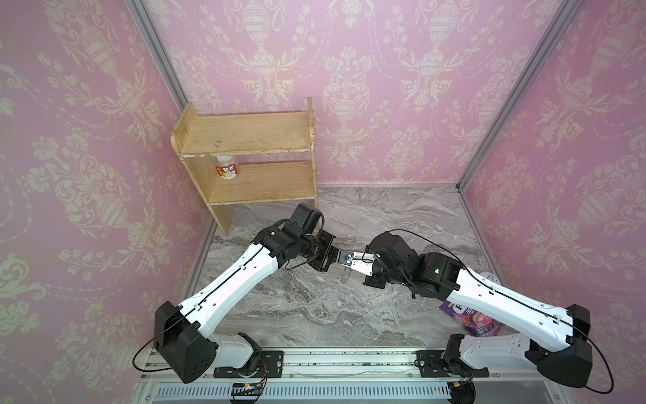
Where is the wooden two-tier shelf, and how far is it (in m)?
(254, 158), 1.157 m
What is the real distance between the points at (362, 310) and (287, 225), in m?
0.460
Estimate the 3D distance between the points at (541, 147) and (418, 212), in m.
0.479
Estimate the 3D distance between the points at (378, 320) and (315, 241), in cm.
40.0
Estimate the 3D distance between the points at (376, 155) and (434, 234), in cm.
42.5
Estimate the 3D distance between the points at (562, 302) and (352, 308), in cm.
62.8
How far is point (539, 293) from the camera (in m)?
0.813
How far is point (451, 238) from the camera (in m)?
1.043
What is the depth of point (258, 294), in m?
0.891
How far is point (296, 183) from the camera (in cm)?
95.0
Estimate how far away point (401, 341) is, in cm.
78.8
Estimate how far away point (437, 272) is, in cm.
47.5
